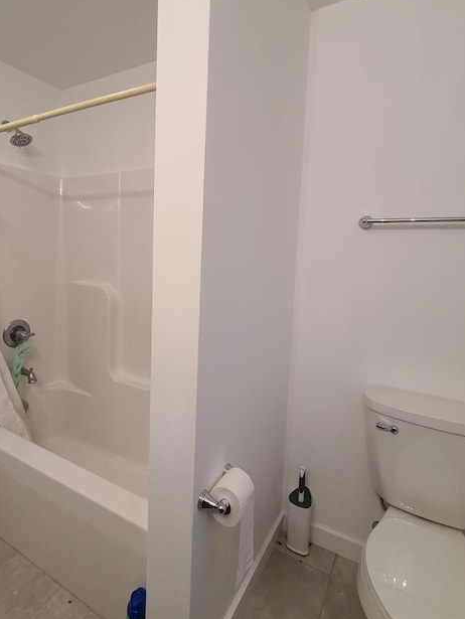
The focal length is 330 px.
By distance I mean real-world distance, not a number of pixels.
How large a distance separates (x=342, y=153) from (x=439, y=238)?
1.57 ft

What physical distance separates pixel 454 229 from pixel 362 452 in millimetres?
931

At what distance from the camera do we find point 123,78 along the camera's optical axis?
1.69 metres

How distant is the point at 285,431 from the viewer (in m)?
1.57

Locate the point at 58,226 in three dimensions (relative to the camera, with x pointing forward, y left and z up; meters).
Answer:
(1.97, 1.11, 0.53)

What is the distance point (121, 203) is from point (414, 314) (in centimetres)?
152

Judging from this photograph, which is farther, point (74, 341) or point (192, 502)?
point (74, 341)

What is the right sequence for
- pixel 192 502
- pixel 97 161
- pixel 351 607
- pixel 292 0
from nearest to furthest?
pixel 192 502
pixel 292 0
pixel 351 607
pixel 97 161

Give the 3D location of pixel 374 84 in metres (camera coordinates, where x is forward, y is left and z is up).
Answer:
(1.22, -0.53, 0.85)

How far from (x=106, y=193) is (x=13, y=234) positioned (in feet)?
1.85

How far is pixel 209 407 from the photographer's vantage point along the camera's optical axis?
0.85 m

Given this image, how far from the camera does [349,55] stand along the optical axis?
123 cm

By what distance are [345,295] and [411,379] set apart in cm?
39

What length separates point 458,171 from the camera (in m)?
1.17

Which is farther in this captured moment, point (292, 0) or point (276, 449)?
point (276, 449)

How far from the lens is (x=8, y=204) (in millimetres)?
1673

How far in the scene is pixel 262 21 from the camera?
0.89 m

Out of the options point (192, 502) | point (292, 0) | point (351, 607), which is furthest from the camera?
point (351, 607)

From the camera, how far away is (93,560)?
1.16 metres

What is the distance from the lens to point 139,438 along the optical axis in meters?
1.82

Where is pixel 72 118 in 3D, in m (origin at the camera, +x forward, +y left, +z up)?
(1.87, 0.99, 1.19)

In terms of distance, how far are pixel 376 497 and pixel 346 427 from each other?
0.99 feet
